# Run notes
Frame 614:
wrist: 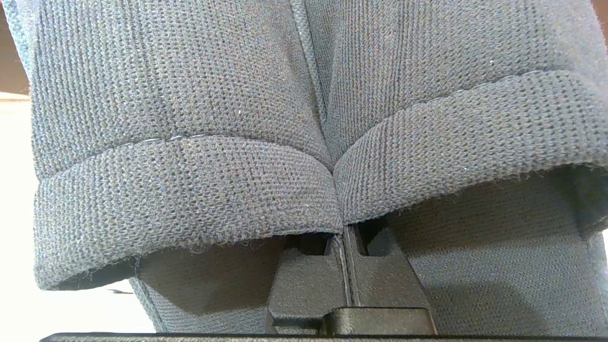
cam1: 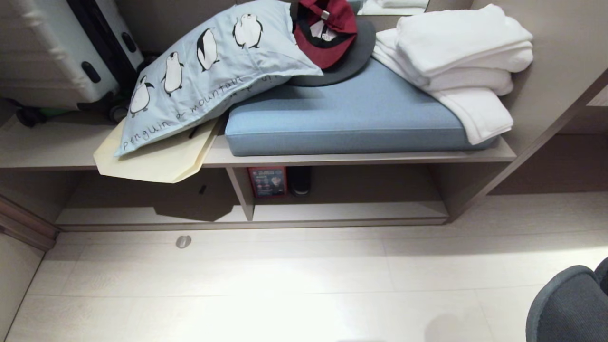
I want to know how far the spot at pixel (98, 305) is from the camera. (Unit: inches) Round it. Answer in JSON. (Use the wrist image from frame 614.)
{"result_in": 25}

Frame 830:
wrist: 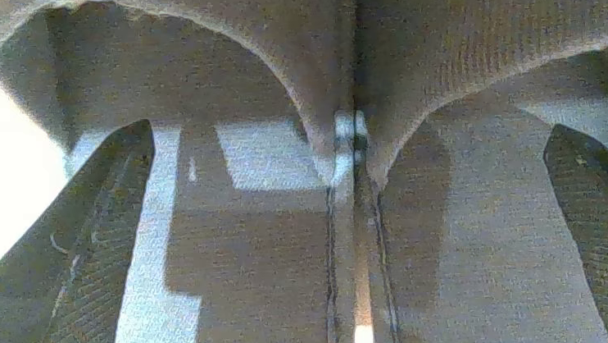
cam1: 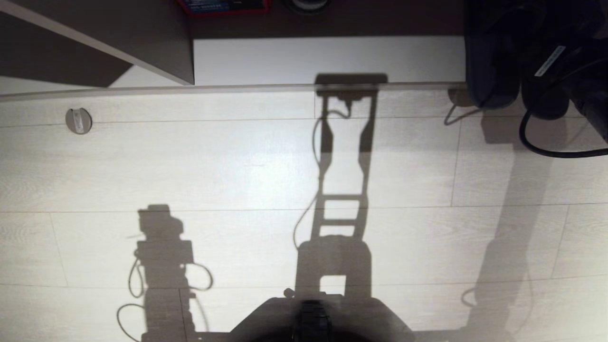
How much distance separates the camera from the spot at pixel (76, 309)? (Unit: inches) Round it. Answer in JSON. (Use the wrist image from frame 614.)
{"result_in": 25}

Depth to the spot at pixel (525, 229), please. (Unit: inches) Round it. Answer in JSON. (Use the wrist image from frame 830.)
{"result_in": 6}

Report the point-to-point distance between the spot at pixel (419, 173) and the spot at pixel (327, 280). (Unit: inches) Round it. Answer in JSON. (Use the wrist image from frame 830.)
{"result_in": 2}

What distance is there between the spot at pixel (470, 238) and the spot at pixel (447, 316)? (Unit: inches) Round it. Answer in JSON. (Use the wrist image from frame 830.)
{"result_in": 1}

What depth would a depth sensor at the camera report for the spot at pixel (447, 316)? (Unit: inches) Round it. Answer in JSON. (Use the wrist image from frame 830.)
{"result_in": 6}

